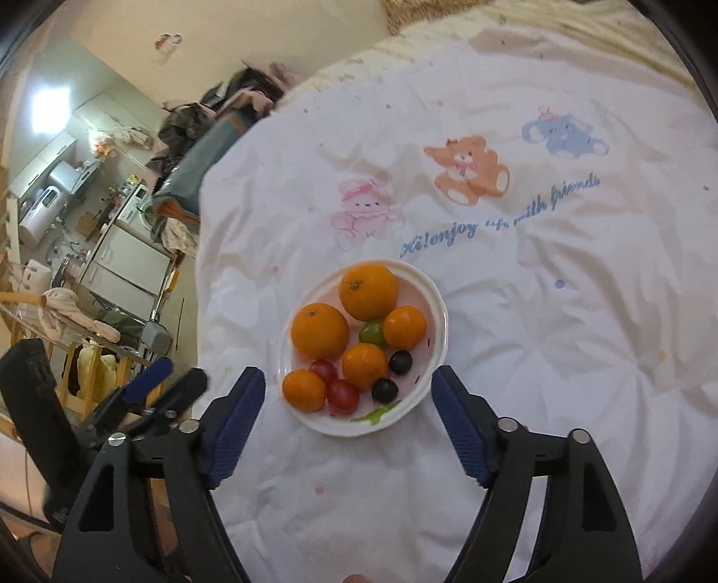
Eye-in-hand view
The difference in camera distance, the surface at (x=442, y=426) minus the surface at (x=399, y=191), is -16.0 centimetres.
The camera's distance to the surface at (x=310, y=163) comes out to 50.9 centimetres.
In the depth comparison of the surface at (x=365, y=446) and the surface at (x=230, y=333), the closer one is the surface at (x=365, y=446).
